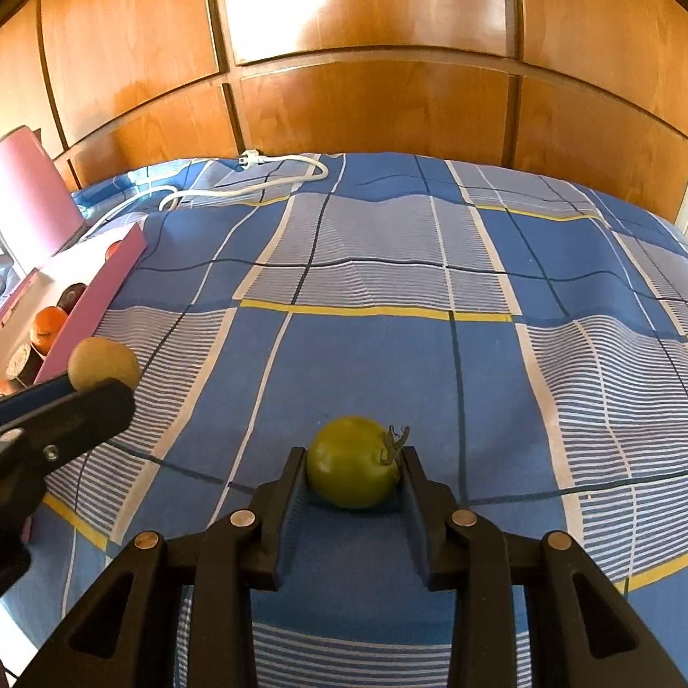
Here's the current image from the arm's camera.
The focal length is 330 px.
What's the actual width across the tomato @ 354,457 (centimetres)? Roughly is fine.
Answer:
3 centimetres
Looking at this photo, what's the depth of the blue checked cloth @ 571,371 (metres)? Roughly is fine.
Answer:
0.14 metres
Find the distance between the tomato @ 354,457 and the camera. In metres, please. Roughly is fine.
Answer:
0.10 metres
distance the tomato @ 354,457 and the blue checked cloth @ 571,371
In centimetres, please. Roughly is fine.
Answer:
12 centimetres
